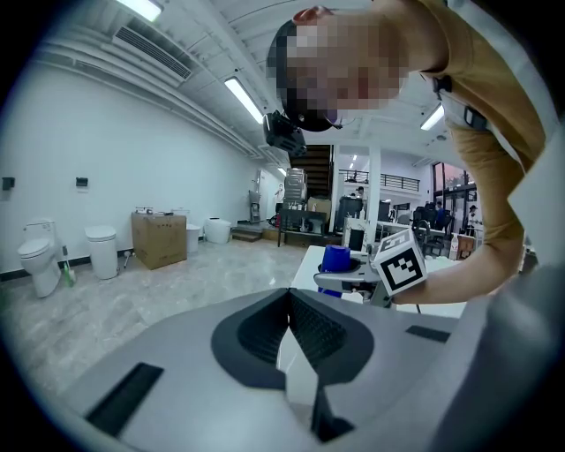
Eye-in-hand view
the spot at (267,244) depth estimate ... 298.1 centimetres
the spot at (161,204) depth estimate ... 176.7 centimetres
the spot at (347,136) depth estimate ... 269.1 centimetres
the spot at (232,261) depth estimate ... 187.8 centimetres
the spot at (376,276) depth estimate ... 18.2 centimetres
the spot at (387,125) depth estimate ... 203.6 centimetres
